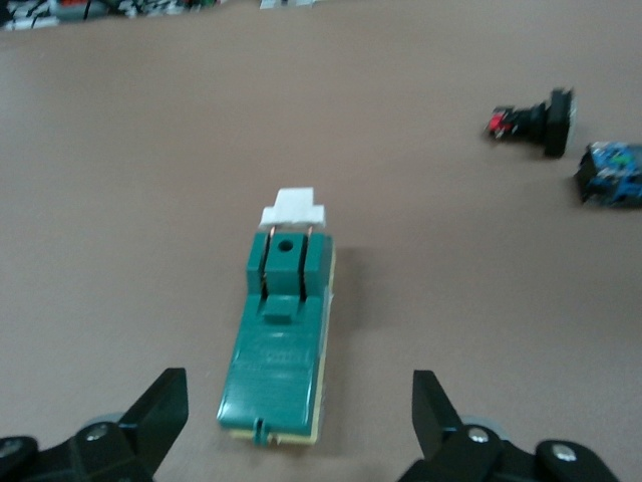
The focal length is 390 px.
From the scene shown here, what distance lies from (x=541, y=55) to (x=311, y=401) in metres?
0.441

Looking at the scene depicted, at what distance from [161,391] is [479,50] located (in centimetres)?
47.3

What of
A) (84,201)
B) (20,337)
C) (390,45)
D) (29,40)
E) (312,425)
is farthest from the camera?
(29,40)

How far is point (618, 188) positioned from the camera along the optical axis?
0.261 metres

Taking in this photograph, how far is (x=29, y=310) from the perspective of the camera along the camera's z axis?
0.264 metres

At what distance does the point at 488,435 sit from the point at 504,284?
0.515ft

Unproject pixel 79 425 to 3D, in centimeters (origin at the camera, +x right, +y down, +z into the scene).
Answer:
(-13.3, 9.8, 21.0)

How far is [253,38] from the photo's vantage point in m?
0.523

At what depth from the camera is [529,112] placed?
31.6 cm

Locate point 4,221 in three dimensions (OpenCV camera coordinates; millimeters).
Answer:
(-272, -20, 328)

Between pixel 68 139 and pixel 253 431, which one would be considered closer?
pixel 253 431

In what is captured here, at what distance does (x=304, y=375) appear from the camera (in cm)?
18.3

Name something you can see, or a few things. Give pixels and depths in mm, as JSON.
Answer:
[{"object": "load switch", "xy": [286, 331], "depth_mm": 199}]

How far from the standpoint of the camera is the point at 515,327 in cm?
22.2

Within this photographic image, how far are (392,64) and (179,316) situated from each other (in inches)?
14.05

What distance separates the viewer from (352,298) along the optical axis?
24.5cm

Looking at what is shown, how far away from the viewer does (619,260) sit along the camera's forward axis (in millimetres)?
244

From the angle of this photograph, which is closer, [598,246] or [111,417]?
[111,417]
